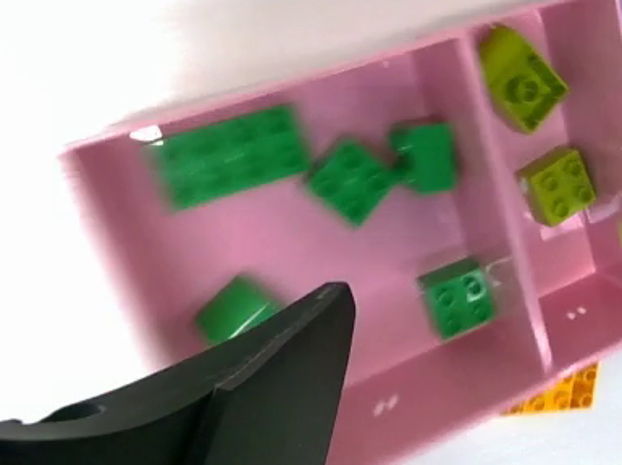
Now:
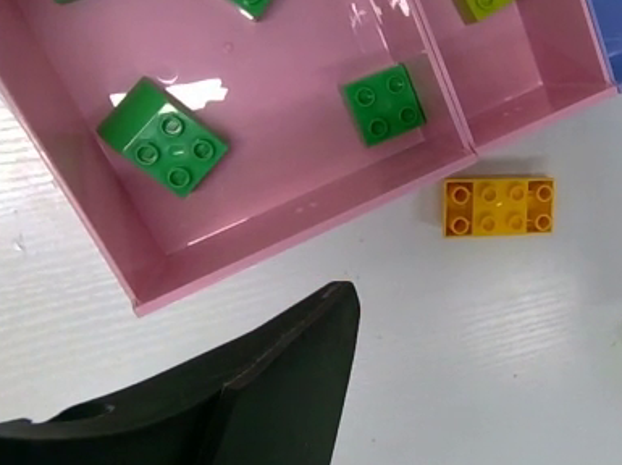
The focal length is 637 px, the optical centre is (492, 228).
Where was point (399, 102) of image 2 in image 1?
[475, 303]
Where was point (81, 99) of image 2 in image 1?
[182, 290]
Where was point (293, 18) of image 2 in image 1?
[383, 219]
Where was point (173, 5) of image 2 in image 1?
[275, 208]
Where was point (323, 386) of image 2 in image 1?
on the gripper
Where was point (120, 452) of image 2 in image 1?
on the gripper
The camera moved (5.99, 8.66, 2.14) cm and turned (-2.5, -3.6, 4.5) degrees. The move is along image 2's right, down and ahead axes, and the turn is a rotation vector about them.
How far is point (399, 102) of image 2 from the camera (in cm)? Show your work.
In image 1: (475, 303)
Lens distortion: small
Without the rotation = (475, 303) rotated by (2.5, 3.6, -4.5) degrees = (520, 275)
Parallax in y = 275 - 102 = 173 px
Pixels from centre = 275 - 228 = 47 px
Depth = (focal length * move down - pixels from centre * move ahead) / parallax = (637 * 8.66 - 47 * 2.14) / 173 = (5516.42 - 100.58) / 173 = 5415.84 / 173 = 31.3 cm
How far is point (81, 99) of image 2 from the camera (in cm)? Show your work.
In image 1: (182, 290)
Lens distortion: too large to triangulate
Depth: about 28.1 cm
